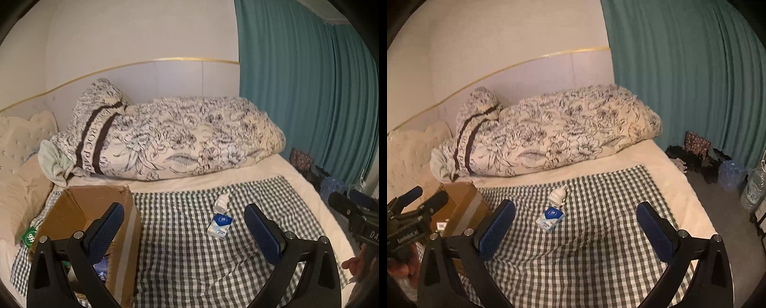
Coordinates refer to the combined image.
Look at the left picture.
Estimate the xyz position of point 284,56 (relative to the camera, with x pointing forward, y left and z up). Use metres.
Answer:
(0.927, -1.038, 1.092)

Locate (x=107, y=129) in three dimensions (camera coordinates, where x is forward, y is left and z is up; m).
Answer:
(0.543, 0.321, 0.141)

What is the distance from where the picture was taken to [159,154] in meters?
0.555

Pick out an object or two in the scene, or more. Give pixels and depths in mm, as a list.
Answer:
- white bottle (221, 202): 427 mm
- box (78, 208): 362 mm
- checked cloth (189, 256): 318 mm

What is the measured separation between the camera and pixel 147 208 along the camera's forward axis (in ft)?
1.509

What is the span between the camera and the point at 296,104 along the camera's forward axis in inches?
47.43

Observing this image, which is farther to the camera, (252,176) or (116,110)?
(116,110)

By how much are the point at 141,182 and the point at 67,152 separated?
0.384 metres

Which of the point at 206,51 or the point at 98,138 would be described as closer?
the point at 98,138

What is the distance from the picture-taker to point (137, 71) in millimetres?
1019

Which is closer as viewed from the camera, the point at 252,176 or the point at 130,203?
the point at 130,203

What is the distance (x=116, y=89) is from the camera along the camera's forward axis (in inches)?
33.47

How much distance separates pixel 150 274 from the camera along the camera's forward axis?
0.262 m

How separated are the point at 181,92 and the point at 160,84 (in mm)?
202

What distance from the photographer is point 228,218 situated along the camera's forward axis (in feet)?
1.300

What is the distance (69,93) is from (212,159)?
5.037 ft

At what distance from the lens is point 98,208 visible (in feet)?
1.205

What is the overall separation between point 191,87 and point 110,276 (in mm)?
1270
